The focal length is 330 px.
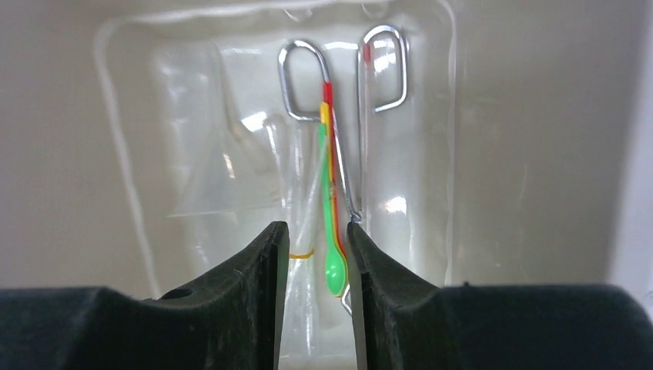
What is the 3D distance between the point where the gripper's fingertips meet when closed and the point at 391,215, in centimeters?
9.1

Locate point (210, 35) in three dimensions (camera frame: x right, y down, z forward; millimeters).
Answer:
(-68, -87, 191)

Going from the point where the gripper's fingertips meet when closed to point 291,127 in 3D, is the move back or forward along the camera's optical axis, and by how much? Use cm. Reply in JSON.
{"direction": "forward", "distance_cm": 6.6}

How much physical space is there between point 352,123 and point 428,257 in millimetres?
102

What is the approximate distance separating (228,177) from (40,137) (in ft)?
0.342

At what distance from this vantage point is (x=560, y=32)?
7.75 inches

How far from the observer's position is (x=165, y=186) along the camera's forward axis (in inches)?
8.44

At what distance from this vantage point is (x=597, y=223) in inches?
8.89

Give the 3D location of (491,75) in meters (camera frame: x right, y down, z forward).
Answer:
(0.099, -0.068, 0.201)

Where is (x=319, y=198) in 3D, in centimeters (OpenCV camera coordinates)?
(-0.6, 0.8, 22.5)

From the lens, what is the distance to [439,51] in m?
0.190

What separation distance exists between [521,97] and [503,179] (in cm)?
5.2

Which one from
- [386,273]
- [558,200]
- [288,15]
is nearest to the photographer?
[386,273]

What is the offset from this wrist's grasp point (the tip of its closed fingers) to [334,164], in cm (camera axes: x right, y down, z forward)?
(0.9, -3.3, 6.9)

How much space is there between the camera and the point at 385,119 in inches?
8.25

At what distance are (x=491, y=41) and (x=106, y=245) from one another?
24.2 centimetres

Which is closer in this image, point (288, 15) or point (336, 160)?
point (288, 15)

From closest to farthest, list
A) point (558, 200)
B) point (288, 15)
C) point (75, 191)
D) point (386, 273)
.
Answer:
point (386, 273) → point (75, 191) → point (288, 15) → point (558, 200)

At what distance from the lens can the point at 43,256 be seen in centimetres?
13.7

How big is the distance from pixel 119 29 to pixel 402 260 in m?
0.215

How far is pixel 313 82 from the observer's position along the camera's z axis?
0.679 feet

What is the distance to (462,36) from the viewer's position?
0.622 feet

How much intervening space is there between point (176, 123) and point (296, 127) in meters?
0.079

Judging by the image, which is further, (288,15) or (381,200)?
(381,200)

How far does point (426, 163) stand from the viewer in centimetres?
21.4

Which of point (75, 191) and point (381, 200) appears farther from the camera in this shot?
point (381, 200)

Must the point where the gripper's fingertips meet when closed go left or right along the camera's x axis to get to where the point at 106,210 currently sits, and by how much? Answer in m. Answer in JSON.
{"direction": "left", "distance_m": 0.110}
